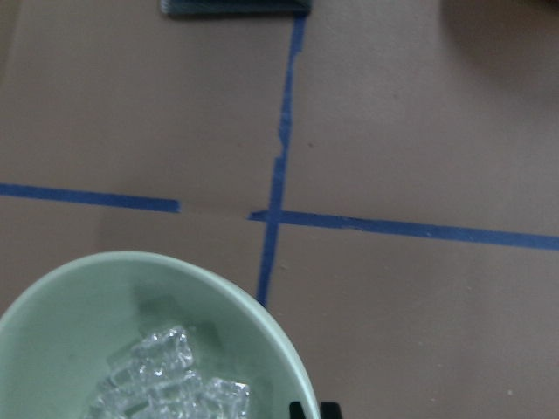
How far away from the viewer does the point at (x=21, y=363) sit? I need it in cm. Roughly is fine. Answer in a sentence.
The camera is 20 cm from the point at (x=21, y=363).
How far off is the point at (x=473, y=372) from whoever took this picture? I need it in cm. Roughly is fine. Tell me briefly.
28 cm, roughly.
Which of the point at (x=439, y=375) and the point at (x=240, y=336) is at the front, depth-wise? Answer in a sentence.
It looks like the point at (x=240, y=336) is nearer.
